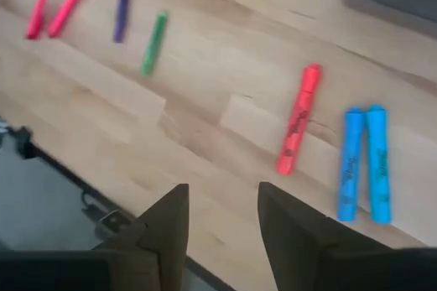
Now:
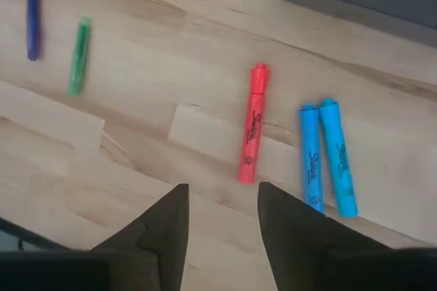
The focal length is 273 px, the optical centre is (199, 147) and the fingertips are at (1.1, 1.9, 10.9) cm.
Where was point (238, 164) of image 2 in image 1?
[278, 155]
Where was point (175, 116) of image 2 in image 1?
[228, 103]
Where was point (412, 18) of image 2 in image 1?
out of view
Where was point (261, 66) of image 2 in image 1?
[314, 67]
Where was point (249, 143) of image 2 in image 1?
[291, 137]
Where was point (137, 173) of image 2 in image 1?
[188, 151]
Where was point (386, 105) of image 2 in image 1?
out of view
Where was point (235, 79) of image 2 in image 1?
[288, 76]
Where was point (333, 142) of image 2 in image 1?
[375, 148]
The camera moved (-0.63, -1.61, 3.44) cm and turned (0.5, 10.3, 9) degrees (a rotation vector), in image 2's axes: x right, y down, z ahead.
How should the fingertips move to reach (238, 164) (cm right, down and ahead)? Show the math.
Match in image 1: (278, 155)
Lens distortion: small
Without the rotation = (278, 155) rotated by (-0.5, -10.3, -9) degrees = (228, 149)
Disparity in y = 149 - 164 = -15 px
Pixels from centre = 149 - 147 = 2 px
Depth = (focal length * move down - pixels from centre * move ahead) / disparity = (273 * (-1.61) - 2 * 3.44) / (-15) = (-439.53 - 6.88) / (-15) = -446.41 / (-15) = 29.8 cm
Right of the camera = (x - centre x) * depth / focal length = (238 - 199) * 29.8 / 273 = 4.3 cm
Down from the camera = (y - centre y) * depth / focal length = (164 - 147) * 29.8 / 273 = 1.9 cm
From the fingertips = (right, down, depth) - fingertips = (4.3, 1.9, 29.8) - (1.1, 1.9, 10.9) = (3.2, 0.0, 18.9) cm
Is that point where the fingertips would close? no
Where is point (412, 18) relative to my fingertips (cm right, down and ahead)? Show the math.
Match in image 1: out of view, so can't triangulate
Depth by eye: about 23.7 cm
Right of the camera: about 18.7 cm
Down from the camera: about -11.3 cm
From the fingertips = (right, down, depth) - fingertips = (18.7, -11.3, 23.7) - (1.1, 1.9, 10.9) = (17.6, -13.2, 12.8) cm
Is that point where the fingertips would close? no
